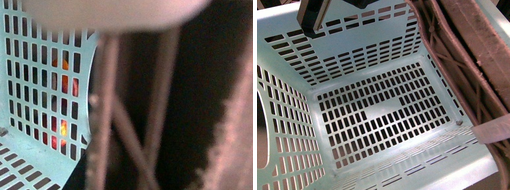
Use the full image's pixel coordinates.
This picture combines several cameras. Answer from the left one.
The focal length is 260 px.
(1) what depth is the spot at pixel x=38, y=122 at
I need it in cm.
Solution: Approx. 32.4 centimetres.
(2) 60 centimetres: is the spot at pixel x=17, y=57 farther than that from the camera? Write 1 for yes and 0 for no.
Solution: 0
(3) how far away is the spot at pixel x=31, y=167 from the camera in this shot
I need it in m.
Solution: Approx. 0.308 metres.
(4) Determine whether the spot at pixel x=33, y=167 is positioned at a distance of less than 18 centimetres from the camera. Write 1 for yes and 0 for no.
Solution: 0
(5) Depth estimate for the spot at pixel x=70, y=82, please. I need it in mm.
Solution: Approx. 282 millimetres.
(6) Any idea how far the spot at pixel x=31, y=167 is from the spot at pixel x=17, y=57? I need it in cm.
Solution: Approx. 13.5 centimetres.
